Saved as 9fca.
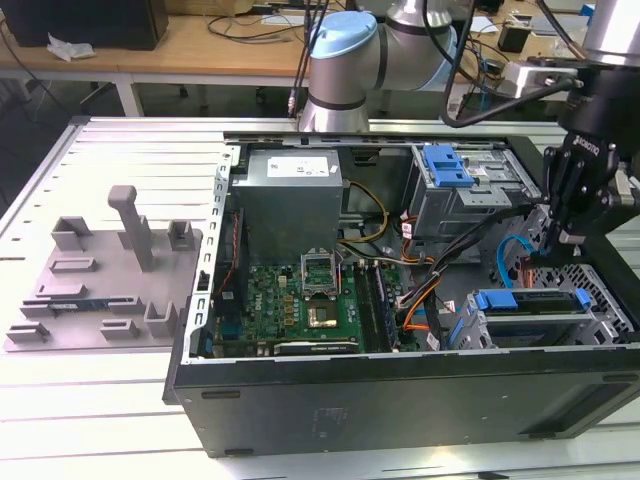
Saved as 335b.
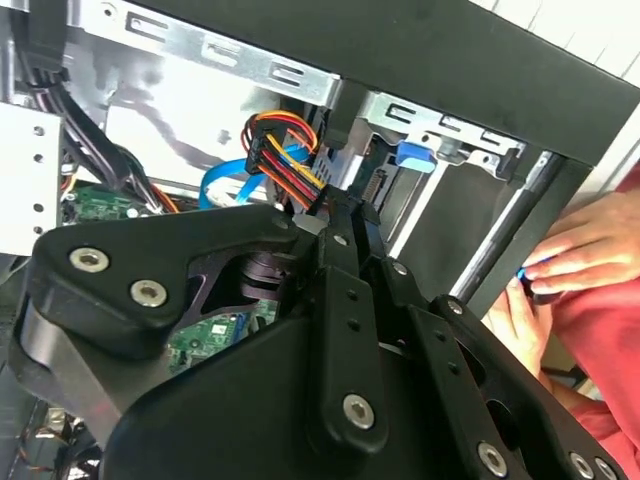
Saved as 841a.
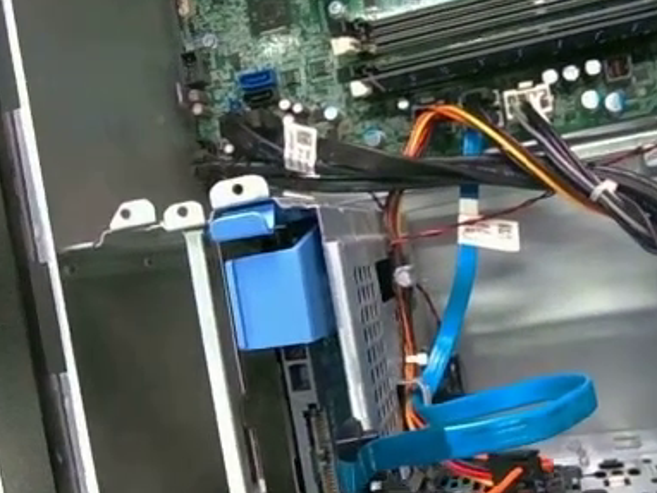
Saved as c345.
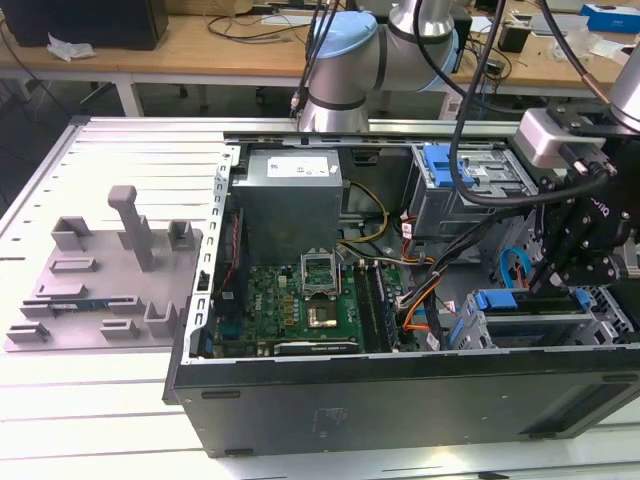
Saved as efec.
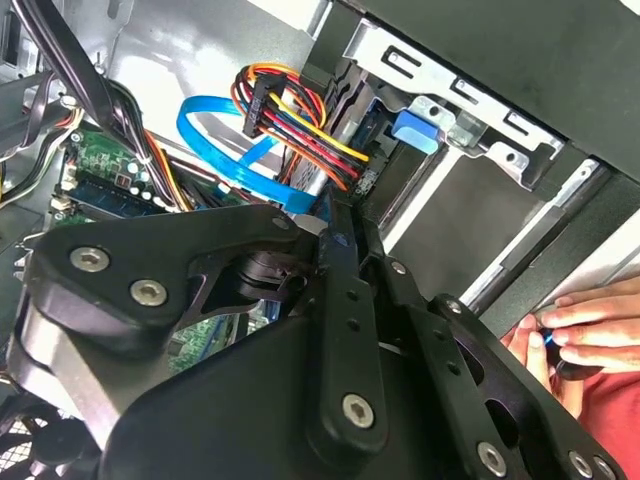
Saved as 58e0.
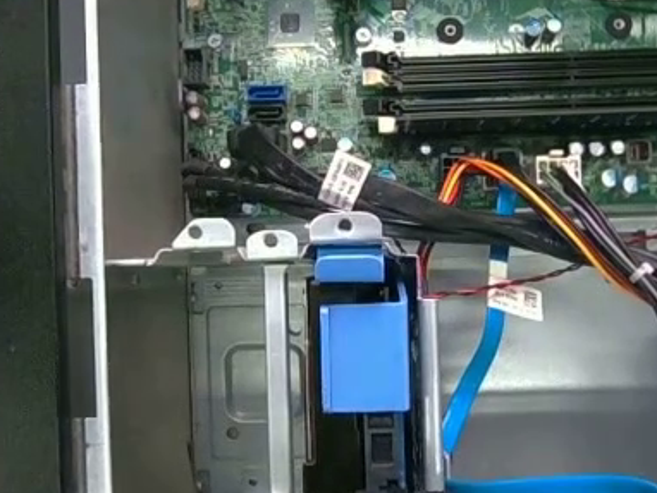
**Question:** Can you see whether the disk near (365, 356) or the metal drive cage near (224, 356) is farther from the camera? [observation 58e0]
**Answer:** The metal drive cage is the more distant one.

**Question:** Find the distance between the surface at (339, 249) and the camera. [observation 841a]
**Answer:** Approximately 0.198 m.

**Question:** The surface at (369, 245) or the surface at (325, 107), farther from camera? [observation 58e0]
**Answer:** Farther: the surface at (325, 107)

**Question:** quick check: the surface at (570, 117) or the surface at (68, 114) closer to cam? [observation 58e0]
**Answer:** I'd say the surface at (68, 114).

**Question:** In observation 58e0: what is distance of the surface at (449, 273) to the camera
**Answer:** The depth is 0.319 m.

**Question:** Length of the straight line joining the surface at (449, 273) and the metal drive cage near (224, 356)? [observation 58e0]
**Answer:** They're about 0.112 m apart.

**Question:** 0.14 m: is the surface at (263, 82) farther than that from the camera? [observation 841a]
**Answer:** yes

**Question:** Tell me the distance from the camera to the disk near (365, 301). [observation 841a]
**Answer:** About 0.224 m from the camera.

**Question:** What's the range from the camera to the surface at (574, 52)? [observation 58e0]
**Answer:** Its depth is about 0.295 m.

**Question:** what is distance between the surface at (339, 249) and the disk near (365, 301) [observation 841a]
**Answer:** It's about 0.033 m.

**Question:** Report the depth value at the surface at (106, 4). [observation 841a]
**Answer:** I'd say 0.275 m.

